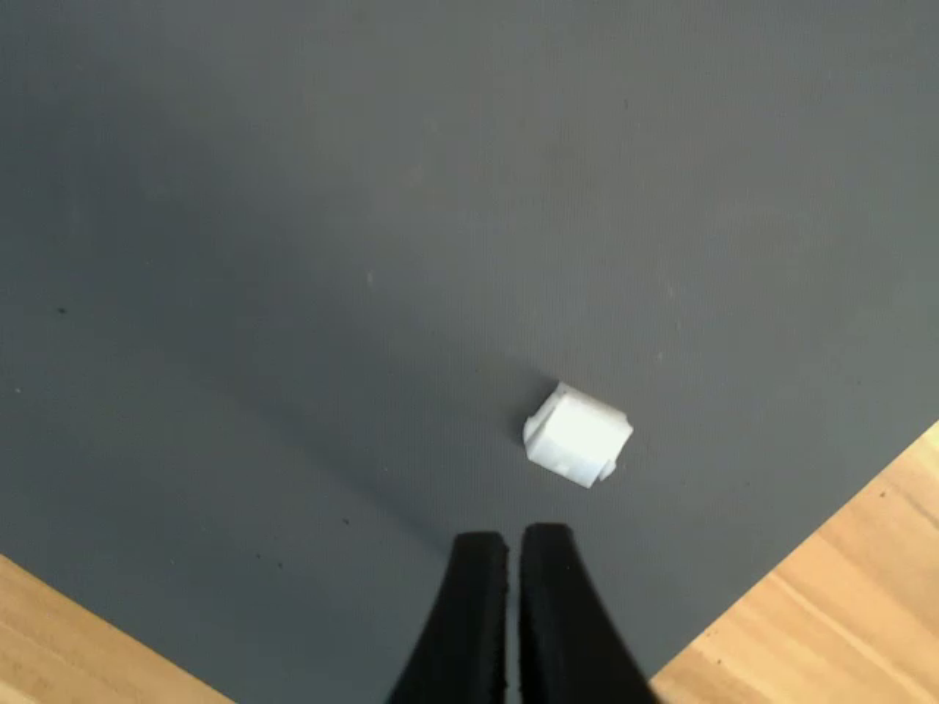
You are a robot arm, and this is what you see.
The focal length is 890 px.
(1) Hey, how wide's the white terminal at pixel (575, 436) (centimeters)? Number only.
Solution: 2.9
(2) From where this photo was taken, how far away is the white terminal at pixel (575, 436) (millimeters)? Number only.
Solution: 271
